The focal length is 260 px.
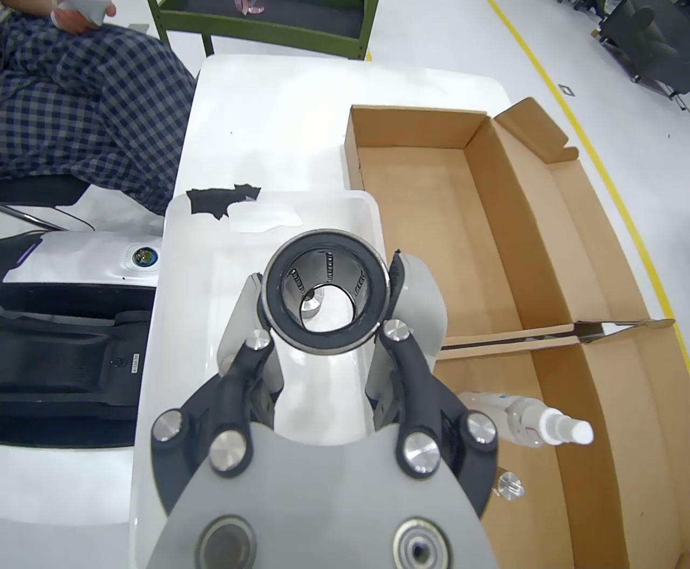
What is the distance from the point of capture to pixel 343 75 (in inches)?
18.16

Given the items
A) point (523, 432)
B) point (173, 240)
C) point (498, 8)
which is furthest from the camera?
point (498, 8)

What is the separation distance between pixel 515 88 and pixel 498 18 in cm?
101.2

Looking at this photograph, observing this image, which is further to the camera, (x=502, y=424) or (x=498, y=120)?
(x=498, y=120)

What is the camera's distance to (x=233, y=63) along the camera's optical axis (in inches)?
17.51

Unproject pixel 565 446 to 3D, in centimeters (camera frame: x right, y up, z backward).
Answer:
(26.1, -19.3, -26.2)

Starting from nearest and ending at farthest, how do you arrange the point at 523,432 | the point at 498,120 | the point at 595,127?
the point at 523,432 → the point at 498,120 → the point at 595,127

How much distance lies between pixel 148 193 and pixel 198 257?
409 mm

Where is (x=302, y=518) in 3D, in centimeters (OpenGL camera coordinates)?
(-0.6, -4.7, -4.7)

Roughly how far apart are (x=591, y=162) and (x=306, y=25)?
175.3 centimetres

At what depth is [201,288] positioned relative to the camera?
297 mm

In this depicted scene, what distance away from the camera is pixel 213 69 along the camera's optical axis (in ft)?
1.431

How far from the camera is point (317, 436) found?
26.2 cm

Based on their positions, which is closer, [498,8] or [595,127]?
[595,127]

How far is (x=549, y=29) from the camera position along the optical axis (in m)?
2.036

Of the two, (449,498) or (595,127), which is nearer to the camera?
(449,498)

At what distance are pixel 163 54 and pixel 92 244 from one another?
41.0cm

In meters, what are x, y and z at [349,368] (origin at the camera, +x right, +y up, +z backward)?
(0.017, -0.104, -0.286)

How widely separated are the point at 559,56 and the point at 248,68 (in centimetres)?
282.5

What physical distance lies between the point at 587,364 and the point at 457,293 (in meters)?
0.149

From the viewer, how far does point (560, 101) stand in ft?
5.247

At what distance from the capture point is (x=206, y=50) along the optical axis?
1.118 metres

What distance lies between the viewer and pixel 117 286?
1.696 feet
